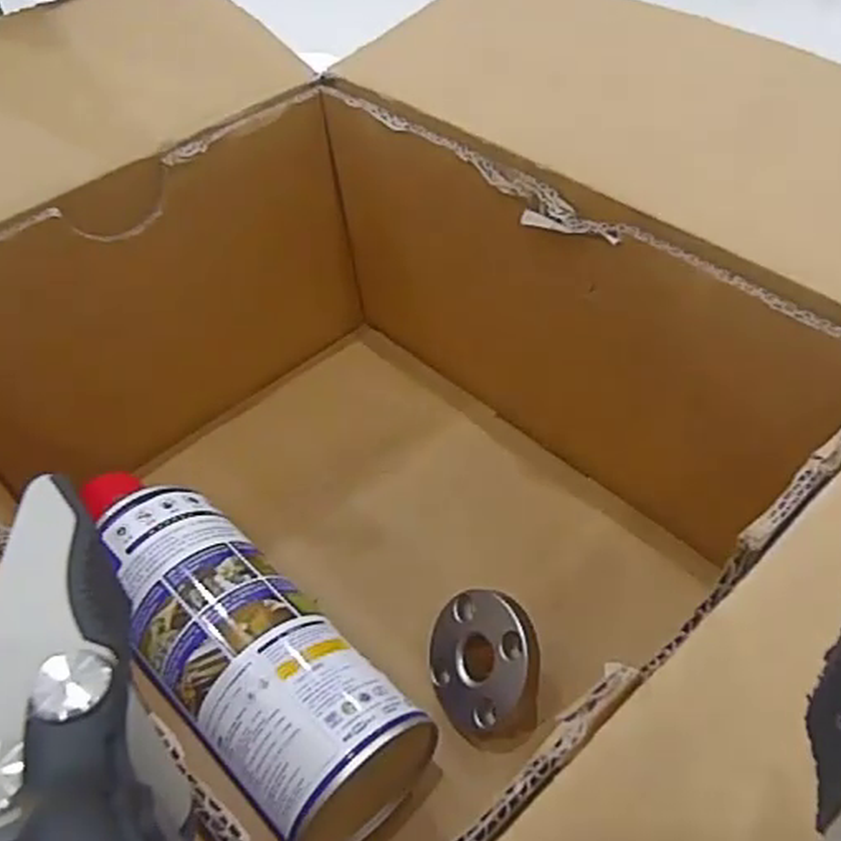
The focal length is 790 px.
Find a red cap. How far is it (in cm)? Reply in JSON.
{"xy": [114, 486], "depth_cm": 35.6}
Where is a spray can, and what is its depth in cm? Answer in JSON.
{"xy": [298, 716], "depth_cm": 26.9}
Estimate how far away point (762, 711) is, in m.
0.18
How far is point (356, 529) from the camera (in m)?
0.40
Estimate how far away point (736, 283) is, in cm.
27.5
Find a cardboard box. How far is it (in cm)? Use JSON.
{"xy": [489, 304], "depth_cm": 39.0}
